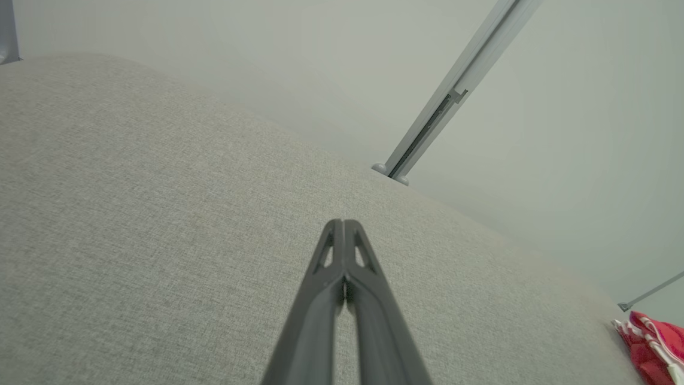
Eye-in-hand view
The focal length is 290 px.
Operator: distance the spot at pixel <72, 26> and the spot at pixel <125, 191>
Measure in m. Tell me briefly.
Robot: About 0.755 meters apart.
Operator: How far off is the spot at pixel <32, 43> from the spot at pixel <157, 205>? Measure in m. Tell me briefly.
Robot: About 0.870 meters, straight-line.
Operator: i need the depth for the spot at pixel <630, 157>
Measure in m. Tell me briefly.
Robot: Maybe 0.724 meters.
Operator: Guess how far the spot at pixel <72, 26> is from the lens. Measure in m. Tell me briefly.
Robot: Around 0.675 meters.
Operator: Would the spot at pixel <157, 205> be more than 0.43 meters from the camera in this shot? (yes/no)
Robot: no
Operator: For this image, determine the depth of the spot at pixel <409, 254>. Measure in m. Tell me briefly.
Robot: Roughly 0.325 meters from the viewpoint.
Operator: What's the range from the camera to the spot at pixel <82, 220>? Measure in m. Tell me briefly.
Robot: Roughly 0.192 meters from the viewpoint.
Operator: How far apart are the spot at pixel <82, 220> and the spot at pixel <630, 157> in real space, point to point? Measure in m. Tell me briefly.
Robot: I get 1.085 meters.
